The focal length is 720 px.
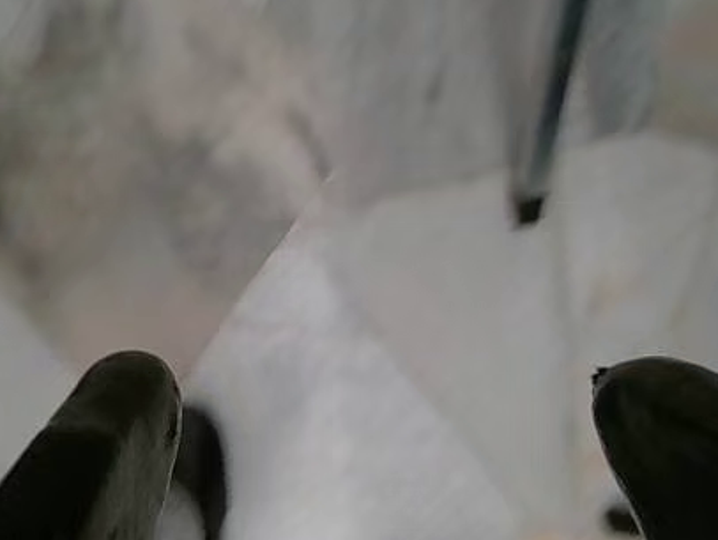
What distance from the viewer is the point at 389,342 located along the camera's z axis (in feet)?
2.024

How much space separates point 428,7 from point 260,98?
16.6 centimetres

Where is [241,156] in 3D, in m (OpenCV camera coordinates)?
(-0.103, -0.098, 0.616)

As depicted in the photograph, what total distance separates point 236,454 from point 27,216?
27.3 cm

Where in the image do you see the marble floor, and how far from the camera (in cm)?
(294,138), 62.3 cm

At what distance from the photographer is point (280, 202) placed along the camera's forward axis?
0.617m

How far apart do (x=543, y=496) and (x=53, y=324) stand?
448mm

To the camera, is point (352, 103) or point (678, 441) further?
point (352, 103)

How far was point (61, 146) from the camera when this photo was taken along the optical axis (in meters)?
0.598

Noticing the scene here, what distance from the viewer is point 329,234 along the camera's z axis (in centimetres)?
61.9

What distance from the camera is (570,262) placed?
63.7cm

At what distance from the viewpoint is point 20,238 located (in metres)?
0.586

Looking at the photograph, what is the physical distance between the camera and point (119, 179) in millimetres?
602

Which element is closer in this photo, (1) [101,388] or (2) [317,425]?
(1) [101,388]

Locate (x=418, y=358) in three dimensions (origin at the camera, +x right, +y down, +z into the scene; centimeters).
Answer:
(5.0, 7.7, 61.8)

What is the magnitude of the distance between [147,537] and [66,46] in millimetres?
617

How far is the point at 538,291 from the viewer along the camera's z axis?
633mm
